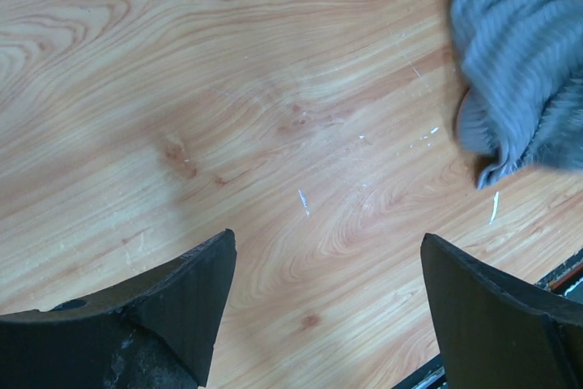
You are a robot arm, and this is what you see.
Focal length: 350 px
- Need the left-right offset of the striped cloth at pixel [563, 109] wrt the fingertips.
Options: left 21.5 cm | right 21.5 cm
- right 21.5 cm
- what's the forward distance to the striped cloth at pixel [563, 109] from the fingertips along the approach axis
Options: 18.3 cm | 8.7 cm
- 18.3 cm
